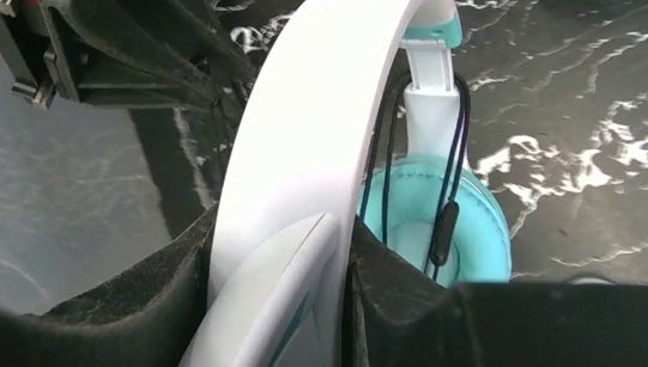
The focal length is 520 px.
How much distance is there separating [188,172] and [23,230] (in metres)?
0.235

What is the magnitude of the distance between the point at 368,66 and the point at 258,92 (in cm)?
2.3

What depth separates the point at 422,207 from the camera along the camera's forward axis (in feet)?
0.737

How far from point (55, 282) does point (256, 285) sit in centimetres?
57.0

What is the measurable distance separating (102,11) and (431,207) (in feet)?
0.501

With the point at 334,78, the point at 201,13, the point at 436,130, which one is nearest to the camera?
the point at 334,78

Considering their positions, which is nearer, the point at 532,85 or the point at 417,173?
the point at 417,173

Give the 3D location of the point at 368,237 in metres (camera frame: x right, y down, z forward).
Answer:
(0.009, 0.011, 0.112)

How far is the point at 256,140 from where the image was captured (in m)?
0.104

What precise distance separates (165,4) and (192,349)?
185 mm

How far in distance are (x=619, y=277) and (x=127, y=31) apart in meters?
0.373

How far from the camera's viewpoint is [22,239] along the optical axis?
587 millimetres

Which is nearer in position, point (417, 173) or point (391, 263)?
point (391, 263)

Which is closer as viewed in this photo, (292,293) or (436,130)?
(292,293)

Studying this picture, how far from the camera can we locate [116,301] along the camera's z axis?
81 mm

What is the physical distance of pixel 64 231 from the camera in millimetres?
566

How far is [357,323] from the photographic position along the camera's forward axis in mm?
95

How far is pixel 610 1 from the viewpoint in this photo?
389 millimetres

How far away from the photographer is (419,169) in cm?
22.4

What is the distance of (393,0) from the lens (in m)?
0.120

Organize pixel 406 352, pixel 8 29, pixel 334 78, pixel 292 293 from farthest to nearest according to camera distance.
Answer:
1. pixel 8 29
2. pixel 334 78
3. pixel 292 293
4. pixel 406 352

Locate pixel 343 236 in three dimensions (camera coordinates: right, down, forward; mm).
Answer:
(3, 10, 97)

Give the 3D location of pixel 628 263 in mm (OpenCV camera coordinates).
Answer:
(222, 58, 388)
